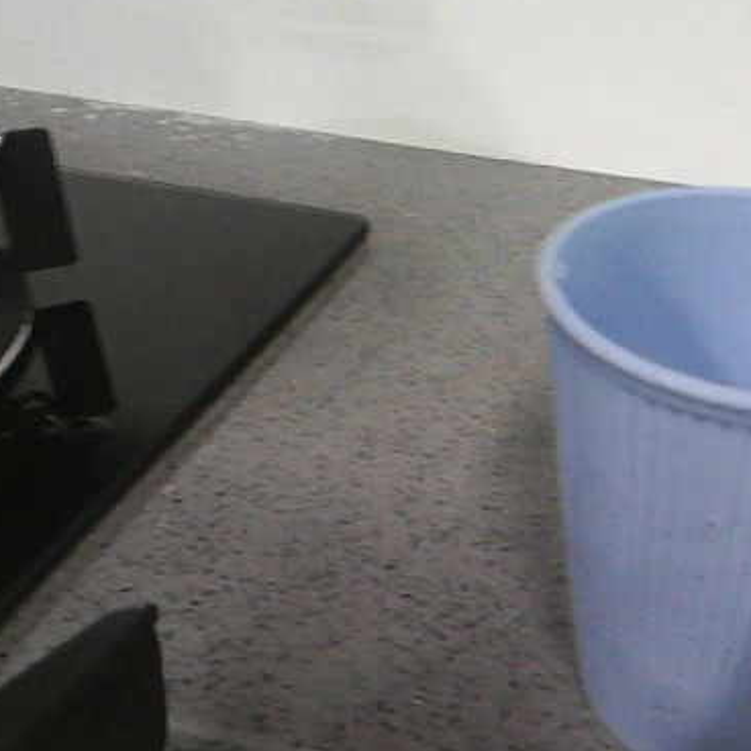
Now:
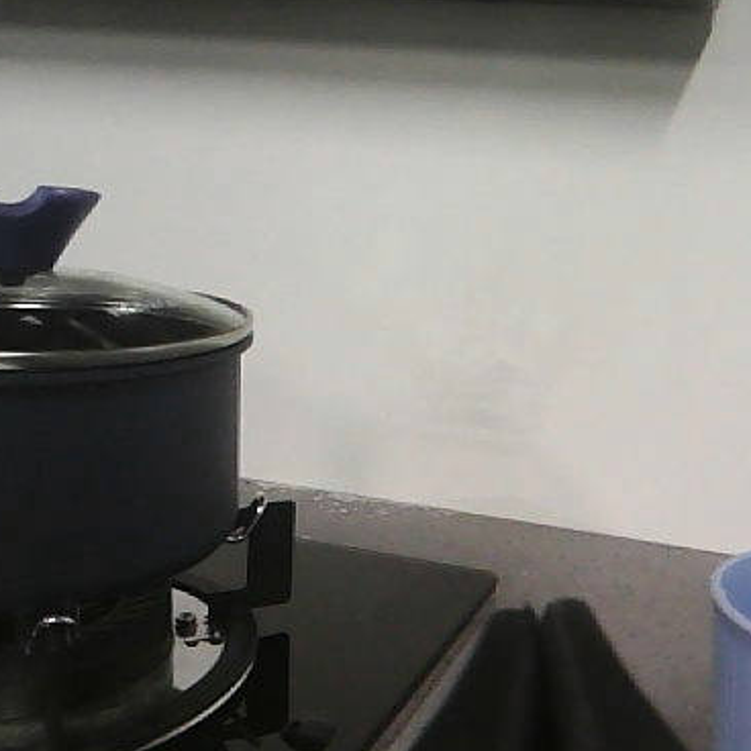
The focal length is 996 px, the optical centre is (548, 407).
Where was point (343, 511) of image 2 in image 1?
[192, 138]
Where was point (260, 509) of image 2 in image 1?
out of view
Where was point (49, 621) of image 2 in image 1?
out of view
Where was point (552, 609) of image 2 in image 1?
on the gripper
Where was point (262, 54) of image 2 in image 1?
out of view
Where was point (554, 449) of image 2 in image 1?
[452, 50]
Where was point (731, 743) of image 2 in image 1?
[573, 484]
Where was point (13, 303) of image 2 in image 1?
out of view
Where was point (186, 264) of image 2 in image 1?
out of view
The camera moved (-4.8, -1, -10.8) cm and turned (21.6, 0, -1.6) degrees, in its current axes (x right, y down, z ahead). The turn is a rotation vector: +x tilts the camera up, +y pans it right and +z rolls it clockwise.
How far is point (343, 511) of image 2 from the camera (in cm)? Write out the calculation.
Match in image 1: (192, 138)
Lens distortion: small
Corrected for the turn = (192, 138) rotated by (-21.6, 0, 1.6) degrees = (205, 511)
Shift in x = 205 - 343 = -138 px
Pixels from centre = 205 - 548 = -343 px
Depth = (focal length * move right - pixels from centre * move ahead) / shift = (996 * (-4.8) - (-343) * (-10.8)) / (-138) = (-4780.8 - 3704.4) / (-138) = -8485.2 / (-138) = 61.5 cm
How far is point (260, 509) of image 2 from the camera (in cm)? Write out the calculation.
Match in image 1: out of view, so can't triangulate
Estimated depth ~ 43.3 cm
